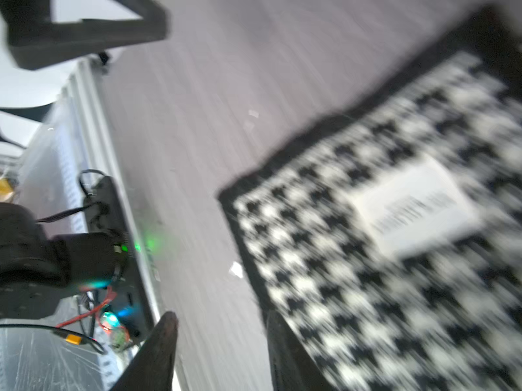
(1) Estimate the distance from the fingertips to the white label located at (412, 206). (Unit: cm) Just the number.
Solution: 12.7
